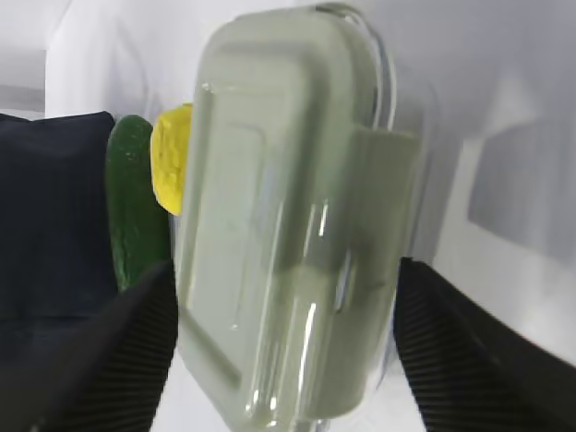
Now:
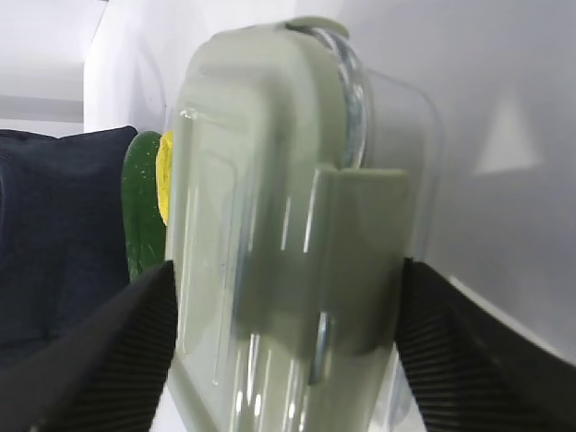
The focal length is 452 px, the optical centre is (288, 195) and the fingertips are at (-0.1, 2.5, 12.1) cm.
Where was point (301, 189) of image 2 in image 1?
[334, 147]
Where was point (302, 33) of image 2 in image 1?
[332, 15]
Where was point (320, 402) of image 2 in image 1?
[338, 333]
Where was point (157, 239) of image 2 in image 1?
[142, 219]
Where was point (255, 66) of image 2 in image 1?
[290, 42]
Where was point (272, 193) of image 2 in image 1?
[305, 152]
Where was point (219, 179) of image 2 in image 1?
[244, 146]
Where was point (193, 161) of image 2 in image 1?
[215, 130]
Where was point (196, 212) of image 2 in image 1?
[217, 177]
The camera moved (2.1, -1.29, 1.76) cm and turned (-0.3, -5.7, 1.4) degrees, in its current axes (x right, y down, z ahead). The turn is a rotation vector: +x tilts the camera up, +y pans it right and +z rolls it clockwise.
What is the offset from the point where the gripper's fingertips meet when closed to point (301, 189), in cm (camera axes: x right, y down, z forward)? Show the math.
Same point in image 1: (334, 147)
Lens distortion: small
With the camera's turn undone = (334, 147) rotated by (0.3, 5.7, -1.4) degrees = (379, 142)
Disparity in x = 379 − 301 = 78 px
Pixels from centre = 379 − 288 = 91 px
Depth = (focal length × move right − pixels from centre × move ahead) / disparity = (452 × 2.1 − 91 × 1.76) / 78 = (949.2 − 160.16) / 78 = 789.04 / 78 = 10.1 cm
Right of the camera = (x − centre x) × depth / focal length = (301 − 288) × 10.1 / 452 = 0.3 cm
Down from the camera = (y − centre y) × depth / focal length = (189 − 195) × 10.1 / 452 = -0.1 cm
Offset = (right, down, depth) − fingertips = (0.3, -0.1, 10.1) − (-0.1, 2.5, 12.1) = (0.4, -2.6, -2.0) cm
Would closing now pinch that exact spot? no
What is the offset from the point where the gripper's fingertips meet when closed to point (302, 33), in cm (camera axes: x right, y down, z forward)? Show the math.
Same point in image 1: (332, 15)
Lens distortion: small
With the camera's turn undone = (332, 15) rotated by (0.3, 5.7, -1.4) degrees = (374, 8)
Disparity in x = 374 − 302 = 72 px
Pixels from centre = 374 − 288 = 86 px
Depth = (focal length × move right − pixels from centre × move ahead) / disparity = (452 × 2.1 − 86 × 1.76) / 72 = (949.2 − 151.36) / 72 = 797.84 / 72 = 11.1 cm
Right of the camera = (x − centre x) × depth / focal length = (302 − 288) × 11.1 / 452 = 0.3 cm
Down from the camera = (y − centre y) × depth / focal length = (33 − 195) × 11.1 / 452 = -4.0 cm
Offset = (right, down, depth) − fingertips = (0.3, -4.0, 11.1) − (-0.1, 2.5, 12.1) = (0.4, -6.5, -1.0) cm
Would closing now pinch that exact spot? no
